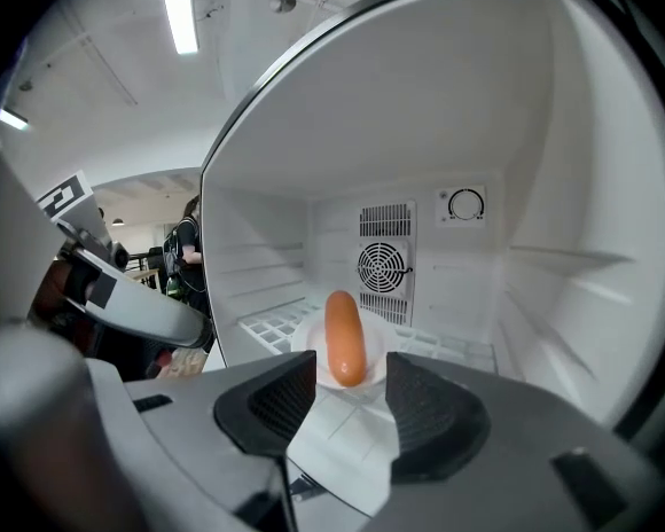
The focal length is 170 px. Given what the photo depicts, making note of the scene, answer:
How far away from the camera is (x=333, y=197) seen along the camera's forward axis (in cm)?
32.6

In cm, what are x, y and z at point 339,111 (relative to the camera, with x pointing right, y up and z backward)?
(0.3, 12.0, -10.8)

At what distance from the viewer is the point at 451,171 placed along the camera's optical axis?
181 mm

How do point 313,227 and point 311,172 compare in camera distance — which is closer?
point 311,172

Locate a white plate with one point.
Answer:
(305,339)

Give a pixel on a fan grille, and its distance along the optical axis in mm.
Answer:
(385, 268), 268 mm

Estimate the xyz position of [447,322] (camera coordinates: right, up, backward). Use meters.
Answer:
(0.166, -0.083, -0.213)

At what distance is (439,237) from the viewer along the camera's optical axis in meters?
0.212

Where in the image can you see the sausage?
[343, 337]

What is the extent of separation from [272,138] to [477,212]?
25.2 centimetres

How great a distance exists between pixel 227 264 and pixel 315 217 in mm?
197

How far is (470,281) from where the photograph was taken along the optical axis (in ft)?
0.622

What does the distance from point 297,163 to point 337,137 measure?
0.075 meters

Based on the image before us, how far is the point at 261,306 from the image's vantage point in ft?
1.012

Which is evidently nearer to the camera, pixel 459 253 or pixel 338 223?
pixel 459 253

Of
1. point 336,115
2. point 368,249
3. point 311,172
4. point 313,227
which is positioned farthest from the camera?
point 313,227

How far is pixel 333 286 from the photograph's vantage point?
1.155 ft

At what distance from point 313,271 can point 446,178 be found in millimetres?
303

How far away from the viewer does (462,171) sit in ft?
0.567

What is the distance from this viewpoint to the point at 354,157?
0.186 meters
